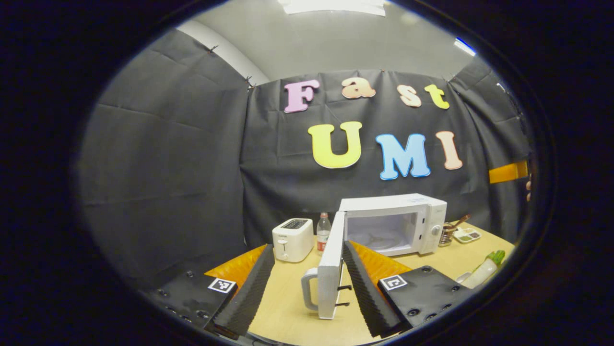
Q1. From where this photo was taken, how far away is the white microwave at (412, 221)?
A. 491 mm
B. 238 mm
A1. A

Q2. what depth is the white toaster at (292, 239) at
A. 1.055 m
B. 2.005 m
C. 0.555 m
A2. C

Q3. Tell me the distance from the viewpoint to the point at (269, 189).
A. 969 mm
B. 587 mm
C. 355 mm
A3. A

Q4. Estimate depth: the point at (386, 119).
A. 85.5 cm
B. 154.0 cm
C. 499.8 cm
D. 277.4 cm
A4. A

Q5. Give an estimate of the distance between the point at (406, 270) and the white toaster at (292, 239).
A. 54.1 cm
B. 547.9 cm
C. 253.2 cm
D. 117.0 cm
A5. A

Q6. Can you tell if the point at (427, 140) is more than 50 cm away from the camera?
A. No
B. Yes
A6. B

